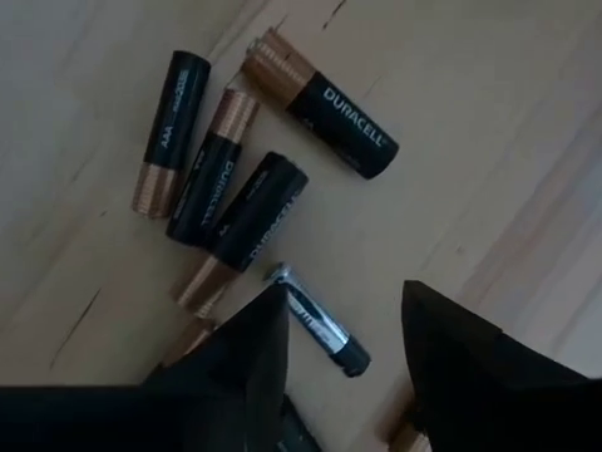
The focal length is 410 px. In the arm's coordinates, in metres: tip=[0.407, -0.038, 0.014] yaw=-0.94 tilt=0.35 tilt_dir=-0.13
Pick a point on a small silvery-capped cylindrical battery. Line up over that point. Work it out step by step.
Small silvery-capped cylindrical battery: at (348, 353)
Spot straight below the gripper: (315, 282)
Offset right in the image ≈ 0.009 m
Offset up in the image ≈ -0.021 m
Image right, in the arm's axes = (cos(yaw), sin(yaw)) = (cos(-0.94), sin(-0.94)) = (0.590, -0.808)
Image up, in the arm's axes = (-sin(yaw), cos(yaw)) = (0.808, 0.590)
Move = offset right * image right + offset up * image up = 0.009 * (0.590, -0.808) + (-0.021) * (0.808, 0.590) = (-0.012, -0.020) m
New position = tip + move = (0.407, -0.038) + (-0.012, -0.020) = (0.395, -0.058) m
Length of the move = sqrt((-0.012)^2 + (-0.020)^2) = 0.023 m
Already lined up (within 0.02 m)? 0.023 >= 0.02, so no
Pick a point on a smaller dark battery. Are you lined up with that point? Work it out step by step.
Smaller dark battery: at (197, 205)
Spot straight below the gripper: (315, 282)
Offset right in the image ≈ -0.034 m
Offset up in the image ≈ 0.025 m
Image right, in the arm's axes = (cos(yaw), sin(yaw)) = (cos(-0.94), sin(-0.94)) = (0.590, -0.808)
Image up, in the arm's axes = (-sin(yaw), cos(yaw)) = (0.808, 0.590)
Move = offset right * image right + offset up * image up = -0.034 * (0.590, -0.808) + 0.025 * (0.808, 0.590) = (0.000, 0.042) m
New position = tip + move = (0.407, -0.038) + (0.000, 0.042) = (0.407, 0.004) m
Length of the move = sqrt(0.000^2 + 0.042^2) = 0.042 m
Lined up (within 0.02 m)? 0.042 >= 0.02, so no
